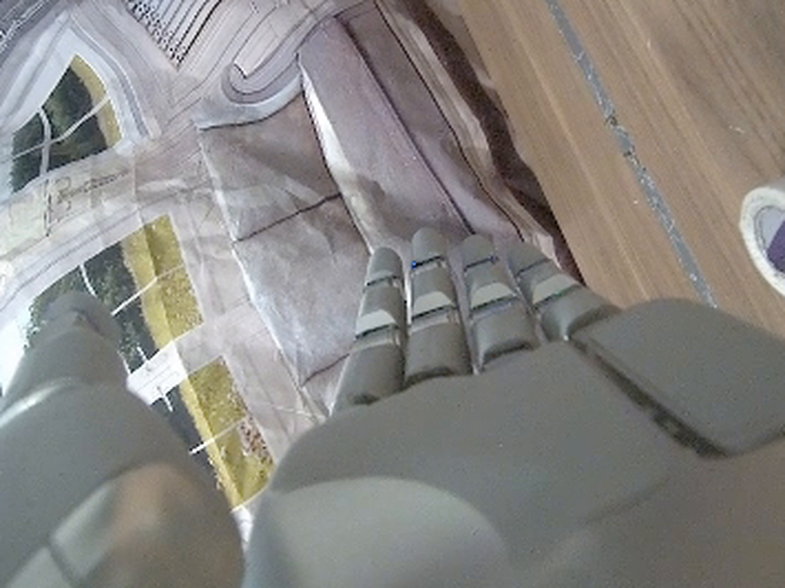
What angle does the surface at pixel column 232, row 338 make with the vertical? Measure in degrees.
About 15 degrees
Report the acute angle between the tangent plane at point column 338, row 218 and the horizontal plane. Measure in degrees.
About 73 degrees
